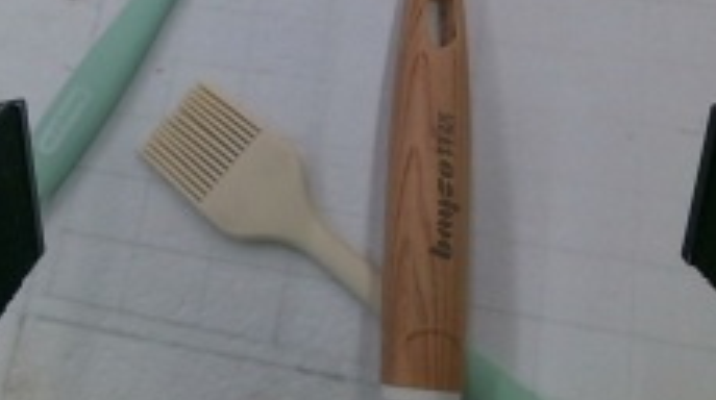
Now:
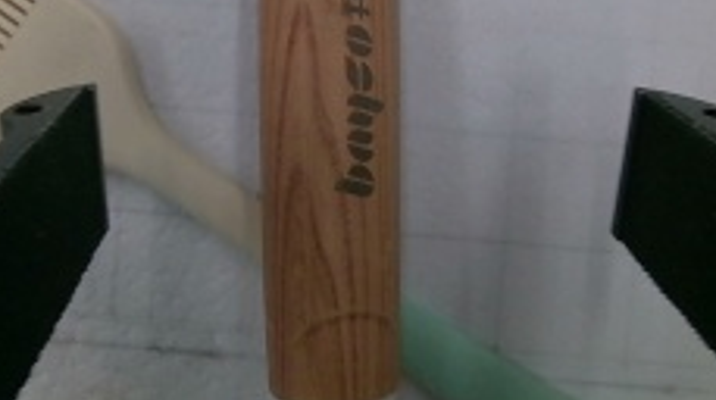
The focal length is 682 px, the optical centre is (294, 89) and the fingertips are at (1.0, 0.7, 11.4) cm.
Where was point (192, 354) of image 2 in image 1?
[324, 376]
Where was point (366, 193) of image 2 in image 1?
[447, 257]
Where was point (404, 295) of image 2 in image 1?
[469, 344]
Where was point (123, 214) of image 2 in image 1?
[290, 275]
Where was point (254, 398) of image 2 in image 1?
out of view
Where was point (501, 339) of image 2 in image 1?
[535, 387]
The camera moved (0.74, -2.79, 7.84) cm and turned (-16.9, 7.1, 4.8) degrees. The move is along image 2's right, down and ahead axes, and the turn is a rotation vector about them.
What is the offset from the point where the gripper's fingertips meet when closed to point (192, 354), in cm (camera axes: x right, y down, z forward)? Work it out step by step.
Same point in image 1: (324, 376)
Lens distortion: small
Corrected for the turn = (324, 376) rotated by (16.9, -7.1, -4.8) degrees = (254, 160)
Parallax in y = 160 - 354 = -194 px
Pixels from centre = 160 - 89 = 71 px
Depth = (focal length * move down - pixels from centre * move ahead) / parallax = (682 * (-2.79) - 71 * 7.84) / (-194) = (-1902.78 - 556.64) / (-194) = -2459.42 / (-194) = 12.7 cm
Right of the camera = (x - centre x) * depth / focal length = (192 - 294) * 12.7 / 682 = -1.9 cm
Down from the camera = (y - centre y) * depth / focal length = (354 - 89) * 12.7 / 682 = 4.9 cm
Offset = (right, down, depth) - fingertips = (-1.9, 4.9, 12.7) - (1.0, 0.7, 11.4) = (-2.9, 4.2, 1.3) cm
Is that point where the fingertips would close? no
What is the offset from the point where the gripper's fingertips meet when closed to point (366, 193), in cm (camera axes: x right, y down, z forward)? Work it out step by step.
Same point in image 1: (447, 257)
Lens distortion: small
Corrected for the turn = (447, 257) rotated by (16.9, -7.1, -4.8) degrees = (362, 42)
Parallax in y = 42 - 193 = -151 px
Pixels from centre = 42 - 89 = -47 px
Depth = (focal length * move down - pixels from centre * move ahead) / parallax = (682 * (-2.79) - (-47) * 7.84) / (-151) = (-1902.78 - (-368.48)) / (-151) = -1534.3 / (-151) = 10.2 cm
Right of the camera = (x - centre x) * depth / focal length = (366 - 294) * 10.2 / 682 = 1.1 cm
Down from the camera = (y - centre y) * depth / focal length = (193 - 89) * 10.2 / 682 = 1.6 cm
Offset = (right, down, depth) - fingertips = (1.1, 1.6, 10.2) - (1.0, 0.7, 11.4) = (0.1, 0.9, -1.2) cm
Is that point where the fingertips would close? yes
